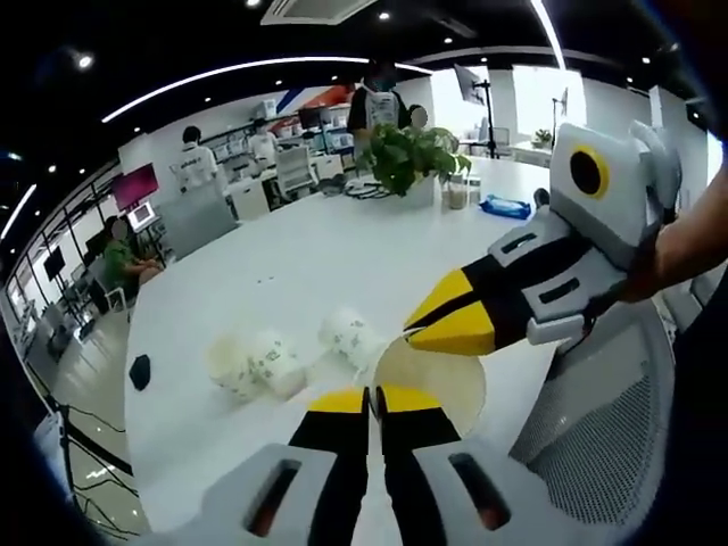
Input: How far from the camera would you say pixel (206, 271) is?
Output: About 0.68 m.
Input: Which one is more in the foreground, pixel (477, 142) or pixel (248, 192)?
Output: Pixel (477, 142).
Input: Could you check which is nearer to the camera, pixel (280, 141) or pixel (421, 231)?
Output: Pixel (421, 231).
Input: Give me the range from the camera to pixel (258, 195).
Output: About 2.60 m.
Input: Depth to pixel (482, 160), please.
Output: About 1.58 m.
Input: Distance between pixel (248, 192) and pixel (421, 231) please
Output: About 2.58 m.
